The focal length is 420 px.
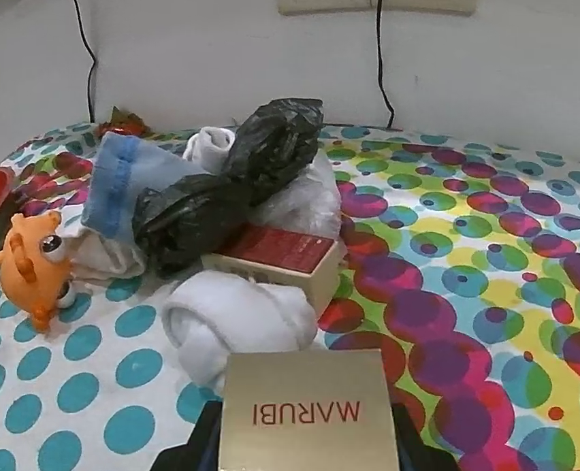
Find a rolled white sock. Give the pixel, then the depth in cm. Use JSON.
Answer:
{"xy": [237, 318], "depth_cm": 13.9}

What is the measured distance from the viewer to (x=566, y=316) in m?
0.17

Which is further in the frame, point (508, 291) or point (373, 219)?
point (373, 219)

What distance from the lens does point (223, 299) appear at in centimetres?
14.5

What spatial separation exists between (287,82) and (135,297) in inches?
10.30

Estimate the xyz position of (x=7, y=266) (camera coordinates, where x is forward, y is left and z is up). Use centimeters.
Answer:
(20.0, 16.1, -1.1)

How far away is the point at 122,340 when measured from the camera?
0.660 feet

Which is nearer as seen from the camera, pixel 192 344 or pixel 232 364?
pixel 232 364

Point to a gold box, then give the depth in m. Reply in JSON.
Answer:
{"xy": [308, 436], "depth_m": 0.092}

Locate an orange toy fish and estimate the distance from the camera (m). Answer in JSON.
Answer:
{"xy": [35, 265], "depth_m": 0.199}

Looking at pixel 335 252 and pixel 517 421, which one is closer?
pixel 517 421

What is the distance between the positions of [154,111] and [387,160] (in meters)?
0.30

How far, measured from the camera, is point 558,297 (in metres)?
0.18

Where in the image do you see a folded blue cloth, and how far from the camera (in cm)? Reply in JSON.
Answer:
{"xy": [120, 185], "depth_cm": 19.9}

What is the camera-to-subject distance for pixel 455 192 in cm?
27.5

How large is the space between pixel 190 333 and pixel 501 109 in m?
0.32

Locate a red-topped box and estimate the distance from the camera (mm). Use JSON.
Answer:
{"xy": [285, 252], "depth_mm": 192}

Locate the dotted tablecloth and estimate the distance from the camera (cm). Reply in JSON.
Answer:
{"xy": [514, 306], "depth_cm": 18.1}

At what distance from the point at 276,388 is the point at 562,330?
14.6cm

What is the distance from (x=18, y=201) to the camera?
38.0 cm

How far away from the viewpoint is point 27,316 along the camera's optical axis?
22.9 centimetres

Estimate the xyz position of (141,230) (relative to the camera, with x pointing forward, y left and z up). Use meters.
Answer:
(0.171, 0.063, 0.003)

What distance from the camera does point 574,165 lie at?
0.972ft
